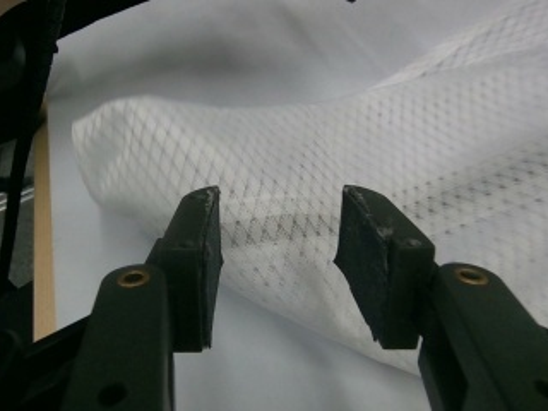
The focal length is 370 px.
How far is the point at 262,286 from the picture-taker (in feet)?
0.548

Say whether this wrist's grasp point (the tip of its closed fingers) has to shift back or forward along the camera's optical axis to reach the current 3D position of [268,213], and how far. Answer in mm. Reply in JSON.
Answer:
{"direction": "forward", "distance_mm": 68}

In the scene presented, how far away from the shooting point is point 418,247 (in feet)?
0.240

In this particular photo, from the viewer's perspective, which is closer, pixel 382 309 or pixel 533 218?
pixel 382 309

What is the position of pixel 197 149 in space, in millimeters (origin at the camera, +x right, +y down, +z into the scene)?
(-38, -28, 185)

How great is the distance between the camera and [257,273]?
16.9cm

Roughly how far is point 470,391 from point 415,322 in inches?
0.89

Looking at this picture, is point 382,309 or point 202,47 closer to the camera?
point 382,309

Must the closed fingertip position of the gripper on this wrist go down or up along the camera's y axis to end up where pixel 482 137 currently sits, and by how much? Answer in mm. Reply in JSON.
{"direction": "up", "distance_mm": 42}

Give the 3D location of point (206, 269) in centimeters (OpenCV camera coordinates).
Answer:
(-1.4, 1.3, 7.6)

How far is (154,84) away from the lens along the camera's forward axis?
0.281 meters

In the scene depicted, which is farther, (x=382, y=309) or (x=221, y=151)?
(x=221, y=151)

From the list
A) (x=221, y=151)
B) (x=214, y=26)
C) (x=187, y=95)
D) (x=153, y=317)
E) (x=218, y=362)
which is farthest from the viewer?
(x=214, y=26)

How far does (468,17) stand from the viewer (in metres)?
0.259

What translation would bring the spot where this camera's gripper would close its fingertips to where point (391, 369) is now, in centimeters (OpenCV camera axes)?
(4.2, 5.8, 3.5)

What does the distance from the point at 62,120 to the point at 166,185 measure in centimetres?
15.7

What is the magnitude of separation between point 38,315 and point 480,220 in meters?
0.226

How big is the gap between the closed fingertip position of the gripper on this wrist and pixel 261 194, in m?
0.075

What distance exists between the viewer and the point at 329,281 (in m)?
0.168

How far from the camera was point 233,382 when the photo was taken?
15.6cm

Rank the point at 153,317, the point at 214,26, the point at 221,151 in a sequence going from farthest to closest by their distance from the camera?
the point at 214,26 → the point at 221,151 → the point at 153,317

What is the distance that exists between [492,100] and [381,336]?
0.185 metres

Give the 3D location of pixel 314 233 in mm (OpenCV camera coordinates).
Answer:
(19, 14, 180)

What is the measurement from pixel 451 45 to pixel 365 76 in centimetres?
5.9

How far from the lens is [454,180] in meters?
0.187

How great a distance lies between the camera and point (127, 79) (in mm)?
291

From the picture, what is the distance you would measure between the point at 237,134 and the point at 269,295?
9.5 centimetres
